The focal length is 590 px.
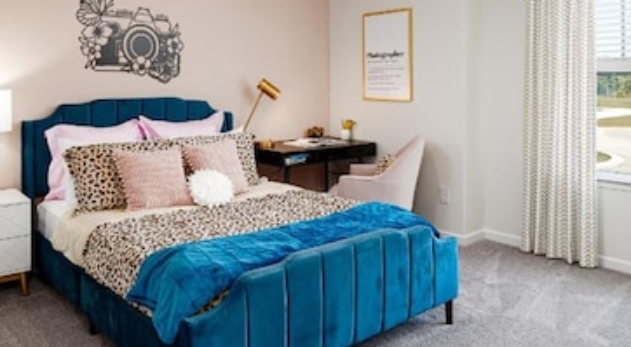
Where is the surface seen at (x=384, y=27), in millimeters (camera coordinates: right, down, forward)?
(584, -1255, 4972)

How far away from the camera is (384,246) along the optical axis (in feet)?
9.04

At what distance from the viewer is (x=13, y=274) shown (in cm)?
340

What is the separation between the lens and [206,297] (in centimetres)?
218

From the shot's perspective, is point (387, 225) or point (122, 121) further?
point (122, 121)

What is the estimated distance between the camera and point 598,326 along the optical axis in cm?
319

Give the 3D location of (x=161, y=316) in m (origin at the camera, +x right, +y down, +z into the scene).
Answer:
(-0.58, 0.53, 2.21)

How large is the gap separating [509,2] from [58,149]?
3.39m

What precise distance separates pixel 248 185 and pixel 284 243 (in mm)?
1390

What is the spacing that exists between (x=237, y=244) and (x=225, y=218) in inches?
19.4

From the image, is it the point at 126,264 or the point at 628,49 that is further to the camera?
the point at 628,49

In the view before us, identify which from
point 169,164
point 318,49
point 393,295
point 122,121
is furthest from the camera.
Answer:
point 318,49

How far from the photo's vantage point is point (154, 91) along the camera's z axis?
170 inches

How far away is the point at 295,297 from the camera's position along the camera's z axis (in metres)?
2.40

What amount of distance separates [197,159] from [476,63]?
237cm

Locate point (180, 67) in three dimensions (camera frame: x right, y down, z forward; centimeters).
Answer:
(-105, -82, 443)

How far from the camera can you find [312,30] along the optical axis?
536 centimetres

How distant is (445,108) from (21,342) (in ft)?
10.9

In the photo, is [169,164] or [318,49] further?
[318,49]

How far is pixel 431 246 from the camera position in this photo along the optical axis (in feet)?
9.88

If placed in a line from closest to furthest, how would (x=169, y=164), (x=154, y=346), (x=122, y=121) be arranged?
1. (x=154, y=346)
2. (x=169, y=164)
3. (x=122, y=121)

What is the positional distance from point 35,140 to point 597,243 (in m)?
3.81

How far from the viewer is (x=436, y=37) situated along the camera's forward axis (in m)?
4.62
